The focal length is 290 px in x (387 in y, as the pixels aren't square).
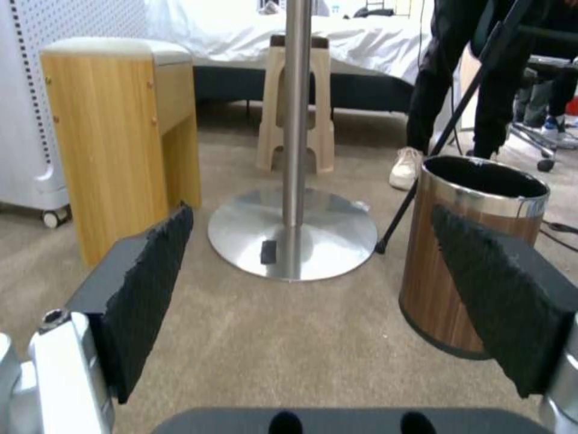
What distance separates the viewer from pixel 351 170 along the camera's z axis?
56.64 inches

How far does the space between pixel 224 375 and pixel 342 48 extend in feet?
4.85

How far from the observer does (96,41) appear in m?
0.65

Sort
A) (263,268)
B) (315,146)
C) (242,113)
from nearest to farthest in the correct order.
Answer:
(263,268)
(315,146)
(242,113)

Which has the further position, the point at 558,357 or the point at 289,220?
the point at 289,220

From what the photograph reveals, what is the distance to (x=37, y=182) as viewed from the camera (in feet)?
2.80

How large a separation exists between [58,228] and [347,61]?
1.44 m

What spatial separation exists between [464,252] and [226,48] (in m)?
1.90

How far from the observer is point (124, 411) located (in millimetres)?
459

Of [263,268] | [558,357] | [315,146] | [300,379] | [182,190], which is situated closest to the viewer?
[558,357]

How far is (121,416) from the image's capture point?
455 mm

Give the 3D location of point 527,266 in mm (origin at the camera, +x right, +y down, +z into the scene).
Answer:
(67, 11, 82)

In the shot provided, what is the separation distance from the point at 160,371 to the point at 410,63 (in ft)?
5.29

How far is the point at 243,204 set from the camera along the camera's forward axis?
105.1 cm

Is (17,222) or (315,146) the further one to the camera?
(315,146)

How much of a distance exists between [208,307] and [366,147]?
1375mm

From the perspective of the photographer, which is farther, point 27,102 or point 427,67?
point 427,67

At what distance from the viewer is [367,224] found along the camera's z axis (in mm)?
959

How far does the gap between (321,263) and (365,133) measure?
145.5cm

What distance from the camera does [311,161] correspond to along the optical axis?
1.50 m

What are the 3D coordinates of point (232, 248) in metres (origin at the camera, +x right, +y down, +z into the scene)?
(-0.157, 0.069, 0.818)

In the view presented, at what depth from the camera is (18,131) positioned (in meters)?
0.82

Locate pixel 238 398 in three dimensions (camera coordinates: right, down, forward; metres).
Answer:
(-0.083, 0.225, 0.480)
